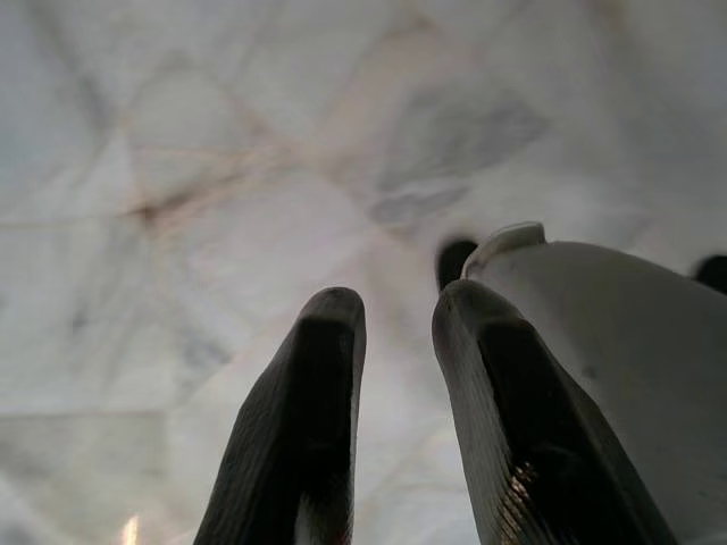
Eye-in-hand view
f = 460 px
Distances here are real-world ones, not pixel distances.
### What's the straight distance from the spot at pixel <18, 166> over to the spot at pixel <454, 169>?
767mm

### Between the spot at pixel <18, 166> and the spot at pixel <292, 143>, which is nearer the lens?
the spot at pixel <292, 143>

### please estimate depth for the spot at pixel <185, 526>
801mm

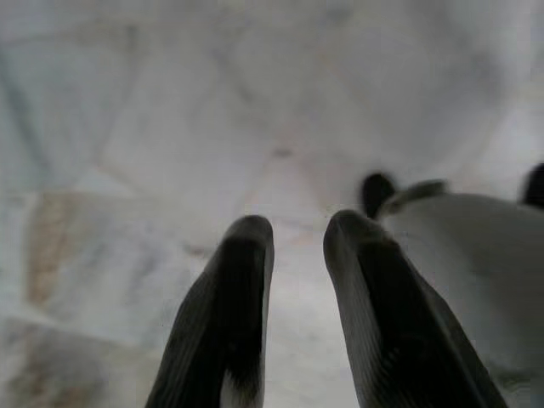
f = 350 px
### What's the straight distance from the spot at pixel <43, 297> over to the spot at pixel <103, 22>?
695mm

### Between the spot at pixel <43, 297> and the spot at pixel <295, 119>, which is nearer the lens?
the spot at pixel <295, 119>

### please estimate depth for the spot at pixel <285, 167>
673mm

